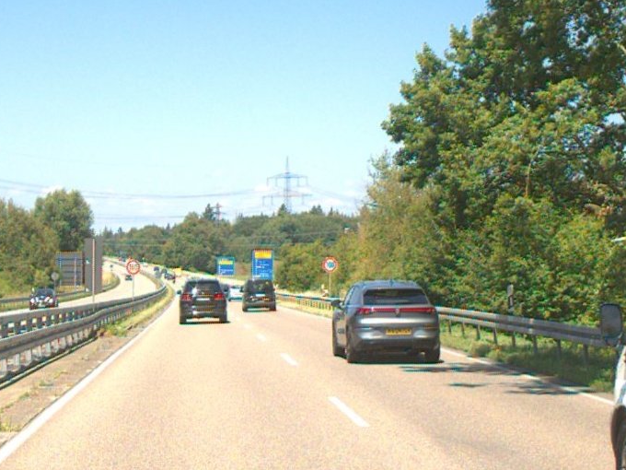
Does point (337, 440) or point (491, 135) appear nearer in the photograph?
point (337, 440)

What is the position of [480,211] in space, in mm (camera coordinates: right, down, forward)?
(5696, -752, 51205)

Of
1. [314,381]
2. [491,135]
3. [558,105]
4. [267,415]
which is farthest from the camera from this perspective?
[558,105]

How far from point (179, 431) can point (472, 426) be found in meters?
3.20

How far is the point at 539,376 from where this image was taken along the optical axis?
2431 centimetres

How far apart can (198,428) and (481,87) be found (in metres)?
40.1

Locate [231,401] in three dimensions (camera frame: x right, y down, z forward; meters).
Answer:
(-1.06, 2.06, 19.25)

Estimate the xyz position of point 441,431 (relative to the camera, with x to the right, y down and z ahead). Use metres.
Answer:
(1.35, 1.97, 15.66)

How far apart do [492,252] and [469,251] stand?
77.9 inches

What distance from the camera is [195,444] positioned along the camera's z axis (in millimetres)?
14259

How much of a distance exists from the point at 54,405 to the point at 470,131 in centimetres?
3537

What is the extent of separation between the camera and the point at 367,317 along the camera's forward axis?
2741cm

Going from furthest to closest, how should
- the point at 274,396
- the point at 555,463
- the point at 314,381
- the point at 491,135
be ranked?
the point at 491,135
the point at 314,381
the point at 274,396
the point at 555,463

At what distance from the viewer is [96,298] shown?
167 ft

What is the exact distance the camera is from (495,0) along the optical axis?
94.2 feet

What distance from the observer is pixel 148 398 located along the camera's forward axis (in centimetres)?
1963

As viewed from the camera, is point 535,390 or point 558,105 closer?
point 535,390

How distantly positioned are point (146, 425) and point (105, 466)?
3.49 metres

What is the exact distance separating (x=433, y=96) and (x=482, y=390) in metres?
31.6

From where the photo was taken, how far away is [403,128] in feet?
184

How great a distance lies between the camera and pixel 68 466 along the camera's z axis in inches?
489

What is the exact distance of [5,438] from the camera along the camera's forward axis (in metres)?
14.8

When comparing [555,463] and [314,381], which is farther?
[314,381]
